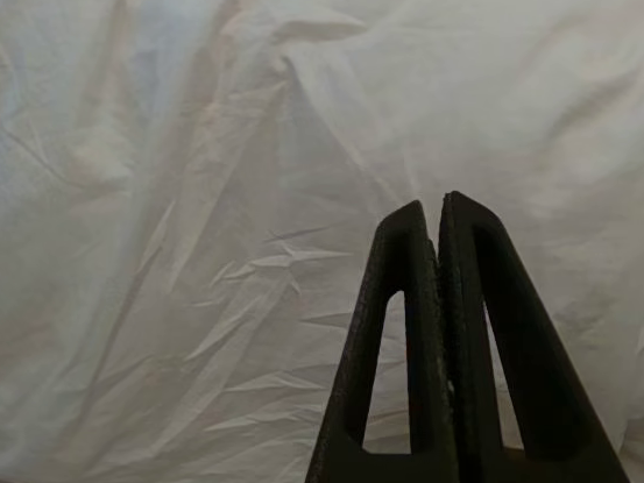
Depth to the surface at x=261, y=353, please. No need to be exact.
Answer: Around 0.51 m.
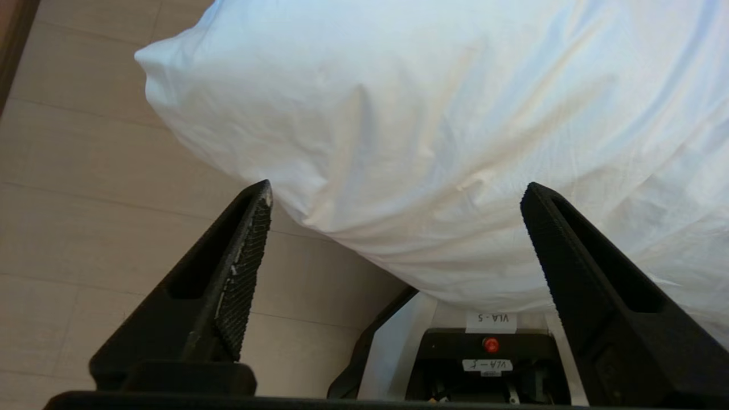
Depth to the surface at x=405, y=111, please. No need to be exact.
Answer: Around 0.37 m.
